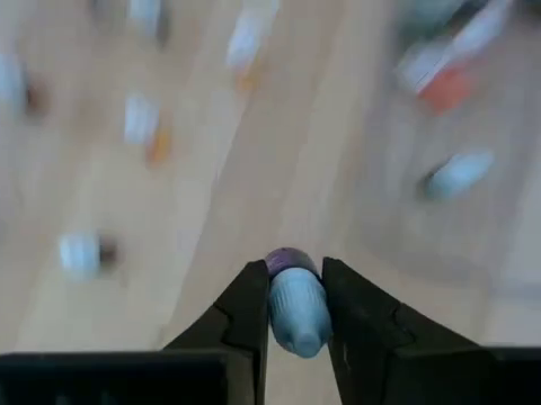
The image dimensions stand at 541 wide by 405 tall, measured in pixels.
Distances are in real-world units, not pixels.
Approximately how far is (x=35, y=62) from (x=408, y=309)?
0.992 feet

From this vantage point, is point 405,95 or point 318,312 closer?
point 318,312

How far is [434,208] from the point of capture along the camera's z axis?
24.7cm

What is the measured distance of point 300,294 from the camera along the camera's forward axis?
0.09 meters

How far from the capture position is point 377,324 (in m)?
0.07

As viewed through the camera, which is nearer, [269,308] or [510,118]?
[269,308]

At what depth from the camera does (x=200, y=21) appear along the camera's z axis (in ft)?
0.88

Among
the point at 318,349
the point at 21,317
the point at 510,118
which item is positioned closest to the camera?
the point at 318,349

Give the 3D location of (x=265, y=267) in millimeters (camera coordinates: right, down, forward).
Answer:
(-1, 18, 99)

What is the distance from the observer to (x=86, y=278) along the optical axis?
9.33 inches

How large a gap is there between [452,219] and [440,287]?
45 millimetres

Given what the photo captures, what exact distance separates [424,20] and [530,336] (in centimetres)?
22.2

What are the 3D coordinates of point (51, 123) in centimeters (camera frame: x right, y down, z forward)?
(-15.7, -5.7, 25.4)

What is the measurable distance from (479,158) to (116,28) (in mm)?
276

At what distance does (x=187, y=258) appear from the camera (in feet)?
0.79

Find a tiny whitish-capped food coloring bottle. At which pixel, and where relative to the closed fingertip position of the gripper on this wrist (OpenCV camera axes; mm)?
(295, 313), offset (0, 5, -28)

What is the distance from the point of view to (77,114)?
0.838ft

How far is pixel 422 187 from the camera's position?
25.0 cm
